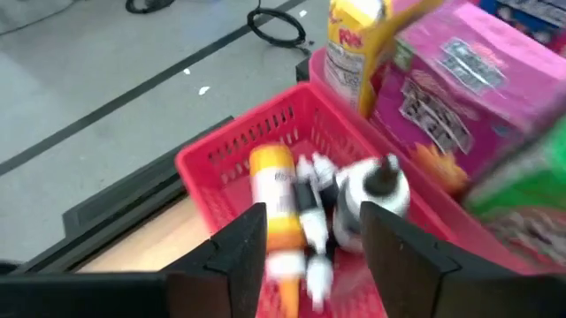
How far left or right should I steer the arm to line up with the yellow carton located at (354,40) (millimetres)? right: 26 mm
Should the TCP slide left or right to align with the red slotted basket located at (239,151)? left
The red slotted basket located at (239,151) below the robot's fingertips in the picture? no
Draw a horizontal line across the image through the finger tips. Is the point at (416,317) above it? no
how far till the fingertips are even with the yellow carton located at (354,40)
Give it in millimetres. 68 mm
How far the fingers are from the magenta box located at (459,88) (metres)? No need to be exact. 0.08 m
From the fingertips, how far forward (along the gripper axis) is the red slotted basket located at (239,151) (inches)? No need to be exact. 4 in
